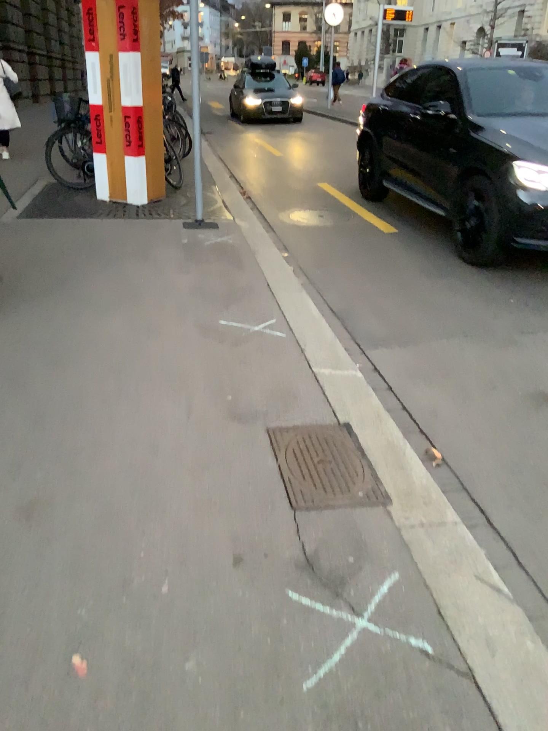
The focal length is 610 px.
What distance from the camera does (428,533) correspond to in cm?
201

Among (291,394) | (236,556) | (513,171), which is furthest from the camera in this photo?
(513,171)

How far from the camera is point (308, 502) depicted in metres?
2.13

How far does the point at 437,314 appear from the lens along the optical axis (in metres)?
4.11

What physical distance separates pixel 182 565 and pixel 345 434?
0.98 metres

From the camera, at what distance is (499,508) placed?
228 cm

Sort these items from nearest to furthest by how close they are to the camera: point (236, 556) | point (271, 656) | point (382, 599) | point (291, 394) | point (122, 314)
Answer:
1. point (271, 656)
2. point (382, 599)
3. point (236, 556)
4. point (291, 394)
5. point (122, 314)

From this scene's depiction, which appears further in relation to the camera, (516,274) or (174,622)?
(516,274)

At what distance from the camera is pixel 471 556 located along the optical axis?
194 centimetres

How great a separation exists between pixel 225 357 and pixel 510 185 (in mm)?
2962

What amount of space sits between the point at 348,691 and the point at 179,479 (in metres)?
0.98

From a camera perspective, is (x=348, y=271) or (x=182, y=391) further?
(x=348, y=271)

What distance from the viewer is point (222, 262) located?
4.72m

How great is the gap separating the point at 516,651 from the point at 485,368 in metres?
1.97

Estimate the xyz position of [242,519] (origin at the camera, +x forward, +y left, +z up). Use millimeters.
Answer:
(2027, 101, -543)

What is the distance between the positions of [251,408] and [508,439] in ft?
3.79

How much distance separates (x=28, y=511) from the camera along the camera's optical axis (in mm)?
2020

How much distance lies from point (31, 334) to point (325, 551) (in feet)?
7.20

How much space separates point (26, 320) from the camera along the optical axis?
352cm

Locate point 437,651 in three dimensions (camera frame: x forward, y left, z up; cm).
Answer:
(160, -43, -77)

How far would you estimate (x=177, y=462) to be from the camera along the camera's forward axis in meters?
2.31

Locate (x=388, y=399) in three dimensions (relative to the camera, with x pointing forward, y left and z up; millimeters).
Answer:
(3020, -575, -211)
